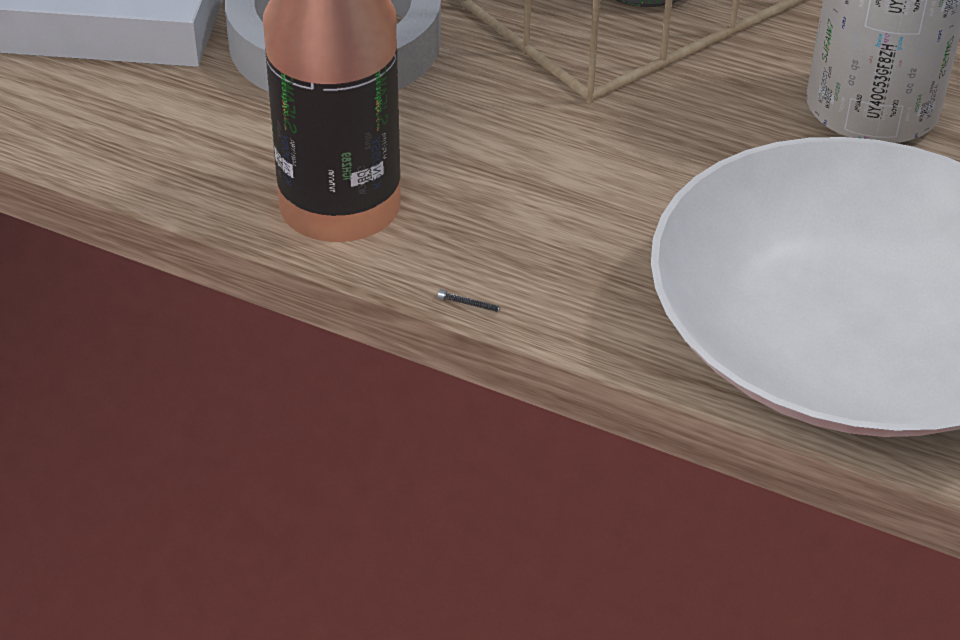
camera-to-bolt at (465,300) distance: 73 cm
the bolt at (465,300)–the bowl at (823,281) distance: 15 cm
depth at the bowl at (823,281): 74 cm
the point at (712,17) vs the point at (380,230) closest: The point at (380,230)
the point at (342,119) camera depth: 71 cm
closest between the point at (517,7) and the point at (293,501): The point at (517,7)
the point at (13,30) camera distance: 84 cm
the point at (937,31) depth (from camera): 76 cm
